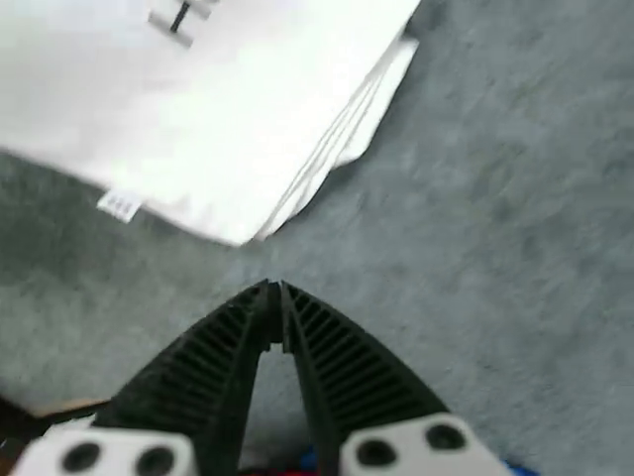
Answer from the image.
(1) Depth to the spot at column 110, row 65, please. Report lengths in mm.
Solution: Roughly 199 mm from the viewpoint.
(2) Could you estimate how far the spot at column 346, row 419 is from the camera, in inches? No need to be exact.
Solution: It's roughly 3 in from the lens.
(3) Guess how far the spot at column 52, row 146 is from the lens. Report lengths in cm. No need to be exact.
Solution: Somewhere near 21 cm.
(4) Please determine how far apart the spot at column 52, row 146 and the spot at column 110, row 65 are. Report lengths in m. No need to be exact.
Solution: Roughly 0.05 m.
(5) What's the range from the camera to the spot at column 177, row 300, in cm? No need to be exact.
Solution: It's 25 cm away.
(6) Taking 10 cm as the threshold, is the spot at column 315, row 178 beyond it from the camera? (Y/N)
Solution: Y
